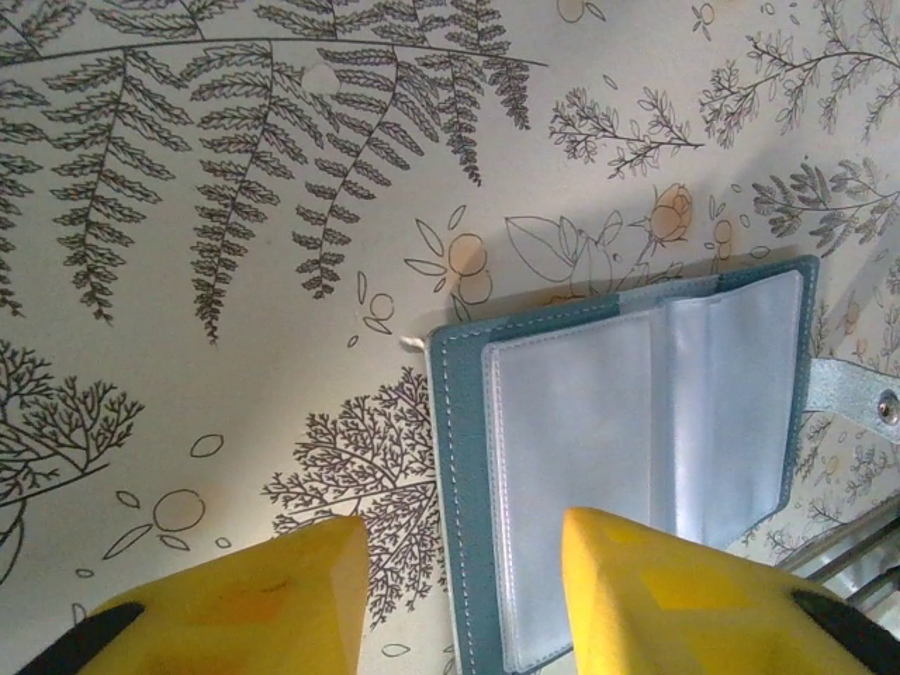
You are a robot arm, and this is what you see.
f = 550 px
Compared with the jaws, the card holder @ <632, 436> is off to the right.
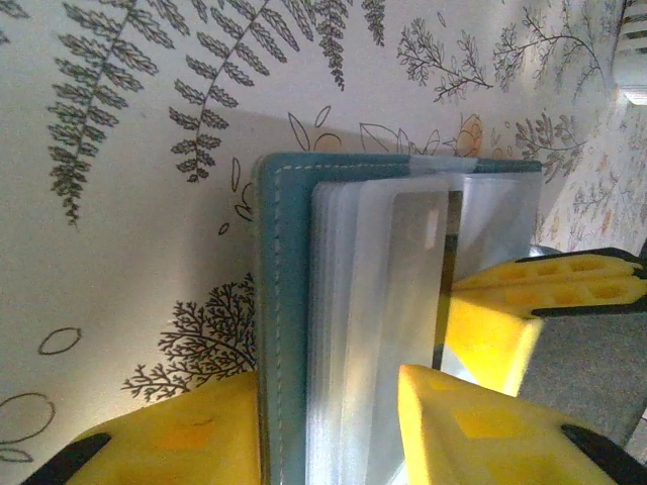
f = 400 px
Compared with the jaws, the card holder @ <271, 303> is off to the left.
